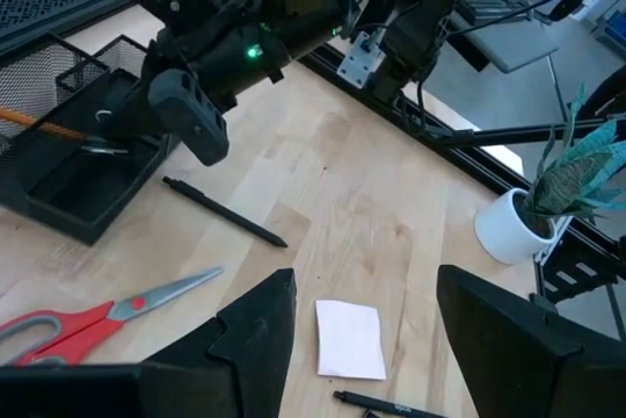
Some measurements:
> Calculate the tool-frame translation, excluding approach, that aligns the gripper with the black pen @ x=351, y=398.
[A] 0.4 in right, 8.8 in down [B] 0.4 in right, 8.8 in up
A
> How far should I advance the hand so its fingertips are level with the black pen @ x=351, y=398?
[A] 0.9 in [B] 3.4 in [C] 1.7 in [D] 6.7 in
D
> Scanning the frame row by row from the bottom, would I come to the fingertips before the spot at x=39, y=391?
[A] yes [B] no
B
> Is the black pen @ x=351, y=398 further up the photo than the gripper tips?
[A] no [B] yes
A
